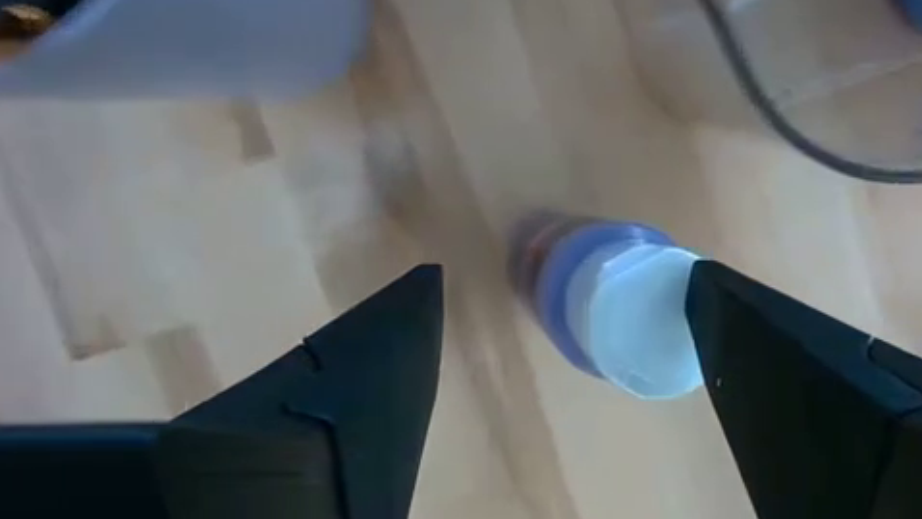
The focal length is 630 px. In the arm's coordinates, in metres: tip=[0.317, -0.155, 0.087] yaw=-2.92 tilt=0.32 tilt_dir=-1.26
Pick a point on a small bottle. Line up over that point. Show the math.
Small bottle: at (629, 311)
Where the gripper would land: (562, 235)
Error right in the picture ≈ 0.010 m
Error up in the picture ≈ -0.005 m
Picture right, in the arm's axes = (cos(yaw), sin(yaw)) = (cos(-2.92), sin(-2.92)) = (-0.976, -0.220)
Picture up, in the arm's axes = (-sin(yaw), cos(yaw)) = (0.220, -0.976)
Move = error right × picture right + error up × picture up = 0.010 × (-0.976, -0.220) + (-0.005) × (0.220, -0.976) = (-0.011, 0.003) m
New position = tip + move = (0.317, -0.155) + (-0.011, 0.003) = (0.306, -0.152) m
Length of the move = √((-0.011)² + 0.003²) = 0.011 m
Lined up before moving (within 0.02 m)? 0.011 < 0.02, so yes
